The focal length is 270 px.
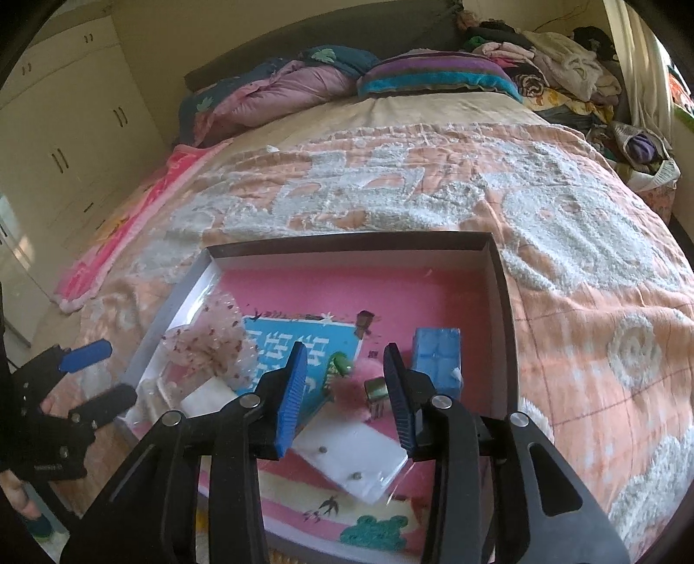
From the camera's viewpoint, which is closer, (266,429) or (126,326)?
(266,429)

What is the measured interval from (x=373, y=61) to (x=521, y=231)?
3.769ft

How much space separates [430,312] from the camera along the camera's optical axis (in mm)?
193

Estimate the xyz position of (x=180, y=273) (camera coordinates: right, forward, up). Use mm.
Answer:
(-239, 332, 16)

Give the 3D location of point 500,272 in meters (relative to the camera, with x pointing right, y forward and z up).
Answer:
(0.106, 0.160, 0.008)

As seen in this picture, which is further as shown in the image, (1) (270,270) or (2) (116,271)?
(2) (116,271)

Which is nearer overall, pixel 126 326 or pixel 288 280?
pixel 288 280

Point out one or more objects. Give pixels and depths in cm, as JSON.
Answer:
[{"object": "blue card", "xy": [327, 338], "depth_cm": 19.9}, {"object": "shallow box", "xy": [495, 278], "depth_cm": 16.7}, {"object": "blue block", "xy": [436, 352], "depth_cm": 14.5}]

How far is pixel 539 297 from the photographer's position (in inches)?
6.62

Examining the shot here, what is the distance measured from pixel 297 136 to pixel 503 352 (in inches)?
27.45

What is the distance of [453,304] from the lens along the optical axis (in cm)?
19.0

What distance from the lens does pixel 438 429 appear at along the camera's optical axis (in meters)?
0.07

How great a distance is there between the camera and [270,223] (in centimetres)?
34.9

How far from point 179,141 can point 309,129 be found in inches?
35.41

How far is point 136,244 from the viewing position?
1.645 ft

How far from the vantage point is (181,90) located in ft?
5.20

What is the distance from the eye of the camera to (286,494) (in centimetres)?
12.6

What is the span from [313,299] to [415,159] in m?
0.29
